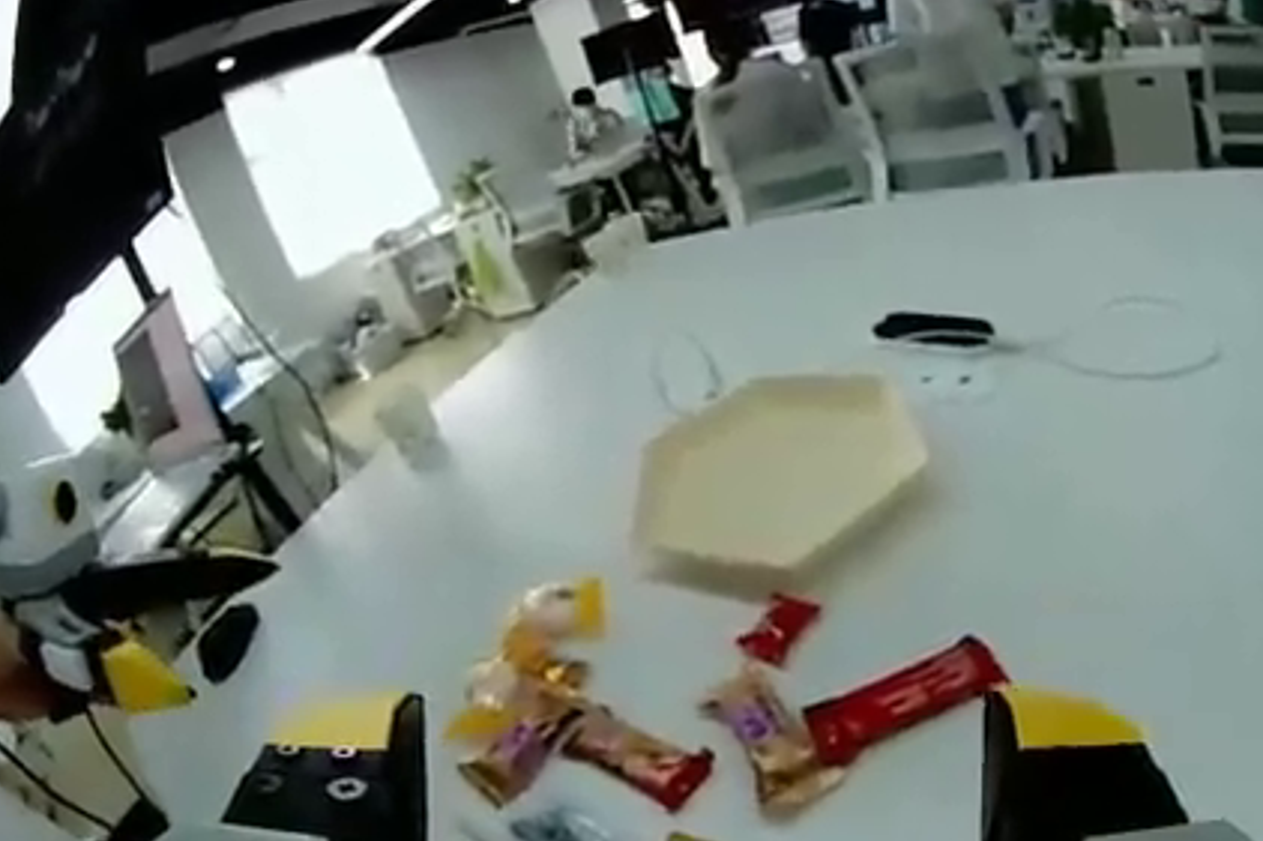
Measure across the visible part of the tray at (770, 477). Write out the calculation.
Physical size ≈ 21.5 cm
Edges: (659, 573), (882, 377)
Size in pixels = √((882 − 659)² + (573 − 377)²) = 297 px
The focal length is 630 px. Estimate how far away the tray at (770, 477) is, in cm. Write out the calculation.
Distance = focal length × physical size / size in pixels = 630 × 21.5 / 297 = 45.6 cm
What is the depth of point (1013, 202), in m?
0.794
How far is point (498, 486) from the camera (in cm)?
57.9
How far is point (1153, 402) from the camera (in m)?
0.367
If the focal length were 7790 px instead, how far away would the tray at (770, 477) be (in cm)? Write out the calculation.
Distance = focal length × physical size / size in pixels = 7790 × 21.5 / 297 = 563.9 cm
